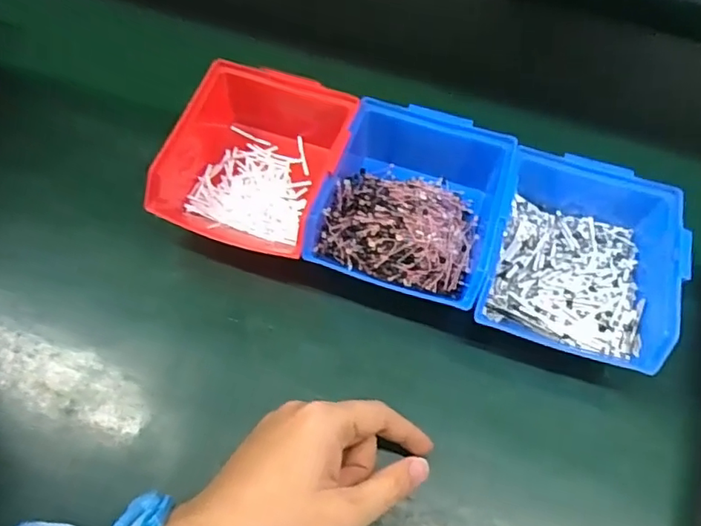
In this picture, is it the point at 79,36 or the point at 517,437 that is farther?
the point at 79,36

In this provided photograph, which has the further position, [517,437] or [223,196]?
[223,196]

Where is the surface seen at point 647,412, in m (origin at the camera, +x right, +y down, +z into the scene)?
(0.203, 0.102, 0.384)

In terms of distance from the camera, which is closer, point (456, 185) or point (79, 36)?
point (456, 185)

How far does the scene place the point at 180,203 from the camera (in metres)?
0.42

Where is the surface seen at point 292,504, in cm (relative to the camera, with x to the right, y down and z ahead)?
(-2.9, 12.2, 28.3)

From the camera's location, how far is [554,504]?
36.0 cm

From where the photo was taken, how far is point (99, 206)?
52.3 cm

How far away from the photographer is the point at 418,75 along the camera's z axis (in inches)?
26.98

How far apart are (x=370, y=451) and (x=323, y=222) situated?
0.15 m

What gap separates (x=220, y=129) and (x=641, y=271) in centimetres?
34.5

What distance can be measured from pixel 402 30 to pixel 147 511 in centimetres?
57.6

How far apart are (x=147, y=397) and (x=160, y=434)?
25 mm

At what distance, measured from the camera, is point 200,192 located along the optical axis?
442mm

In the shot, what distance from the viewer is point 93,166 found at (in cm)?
52.7

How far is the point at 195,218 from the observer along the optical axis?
0.43 m

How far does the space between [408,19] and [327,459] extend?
0.54 metres

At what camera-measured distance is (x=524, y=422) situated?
386 mm

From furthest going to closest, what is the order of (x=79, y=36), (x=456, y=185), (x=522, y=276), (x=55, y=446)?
(x=79, y=36) > (x=456, y=185) > (x=522, y=276) > (x=55, y=446)

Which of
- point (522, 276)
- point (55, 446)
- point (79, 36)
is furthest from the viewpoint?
point (79, 36)

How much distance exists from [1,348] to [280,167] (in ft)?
0.78

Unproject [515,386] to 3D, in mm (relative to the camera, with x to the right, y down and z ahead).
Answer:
(117, 88, 398)

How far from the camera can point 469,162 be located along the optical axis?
459 mm
